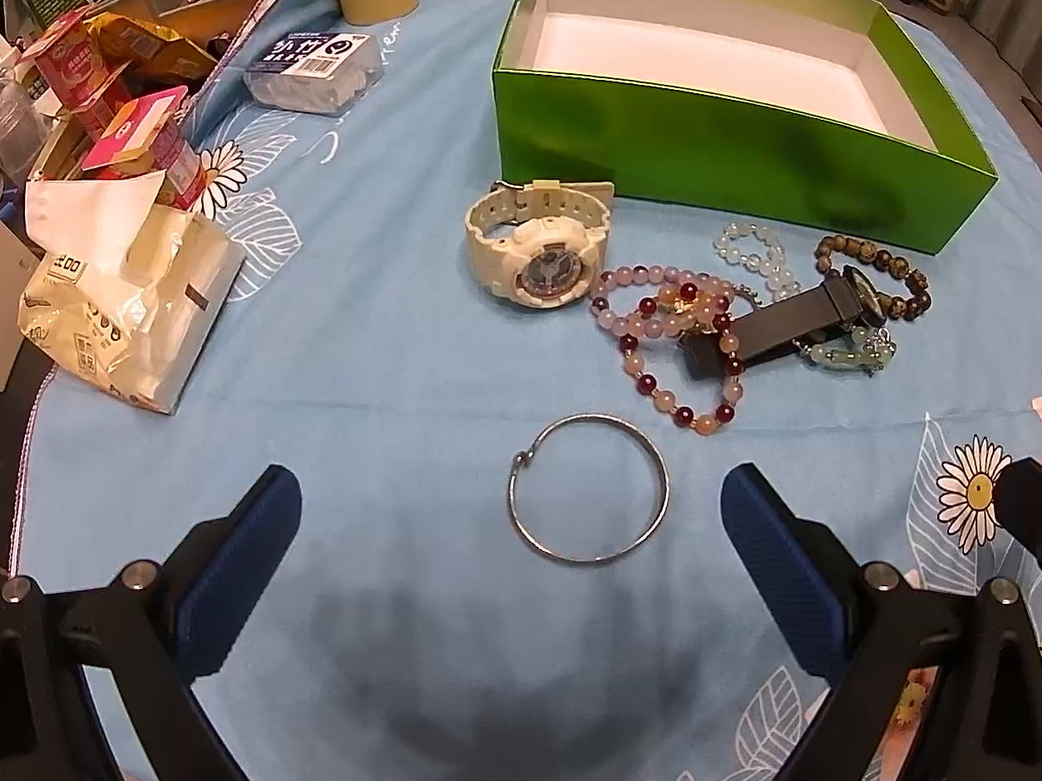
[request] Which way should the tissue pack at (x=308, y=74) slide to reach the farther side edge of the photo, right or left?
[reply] Right
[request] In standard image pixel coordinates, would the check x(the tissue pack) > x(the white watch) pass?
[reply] No
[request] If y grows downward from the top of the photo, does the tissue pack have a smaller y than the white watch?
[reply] Yes
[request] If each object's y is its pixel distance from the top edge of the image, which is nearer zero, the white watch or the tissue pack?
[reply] The tissue pack
